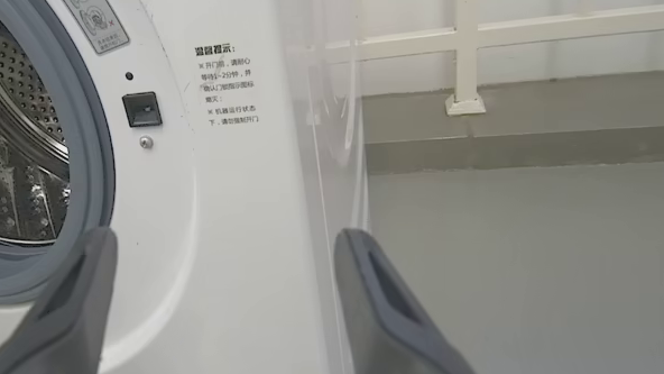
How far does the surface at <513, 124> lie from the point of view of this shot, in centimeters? 102.9 cm
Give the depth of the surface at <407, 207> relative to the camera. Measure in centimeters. 97.7 cm
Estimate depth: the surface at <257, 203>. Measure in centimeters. 30.6 cm
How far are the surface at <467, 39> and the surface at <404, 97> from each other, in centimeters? 17.3 cm
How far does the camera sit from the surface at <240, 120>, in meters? 0.281 m
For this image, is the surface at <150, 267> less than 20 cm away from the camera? Nope
